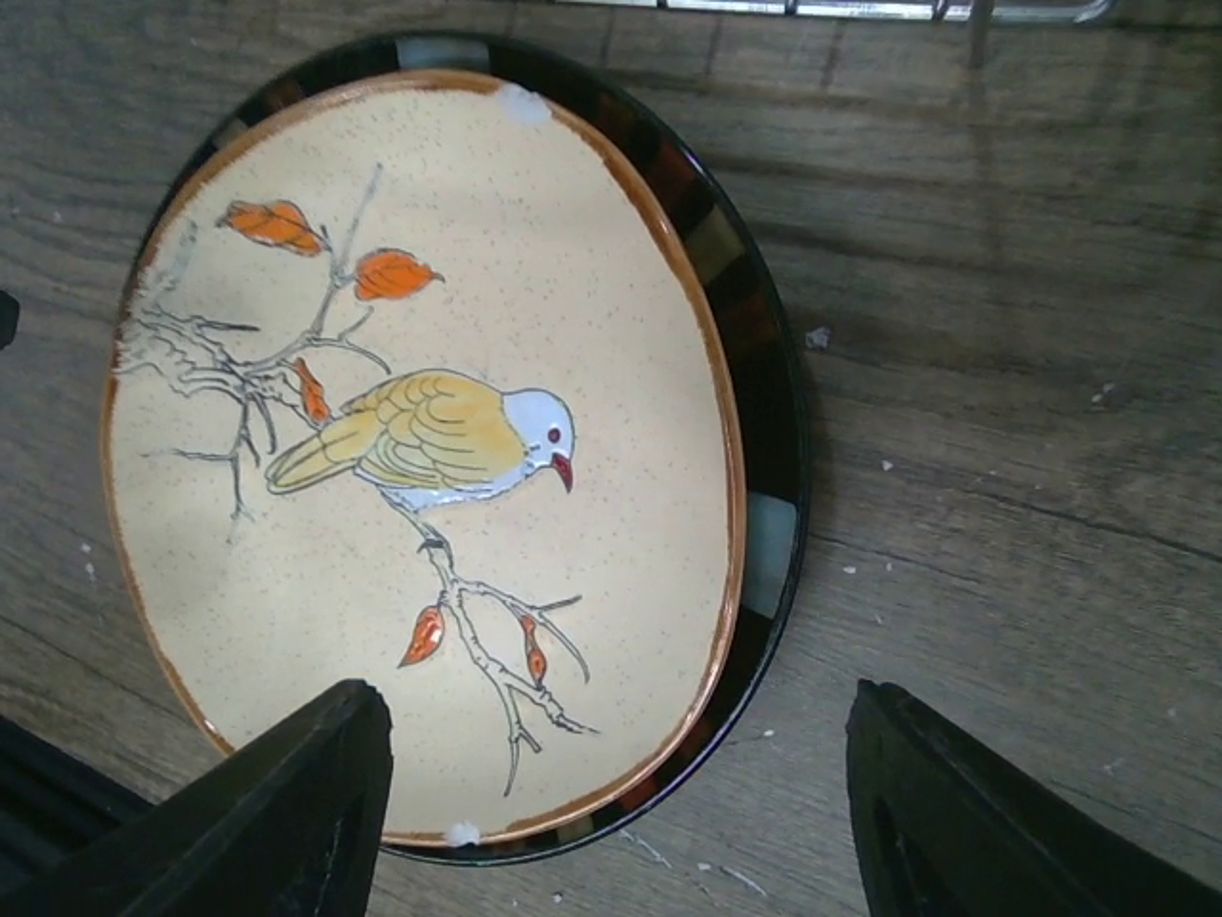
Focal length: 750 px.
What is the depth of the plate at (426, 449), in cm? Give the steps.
Real size: about 19.2 cm
Edge pixels: (332, 91), (519, 838)
Size in the image = sqrt((519 - 332)^2 + (838 - 91)^2) = 770 px
Distance = focal length * real size / size in the image = 750 * 19.2 / 770 = 18.7 cm
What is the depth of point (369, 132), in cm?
19.0
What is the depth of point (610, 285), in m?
0.173
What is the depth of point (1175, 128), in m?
0.153
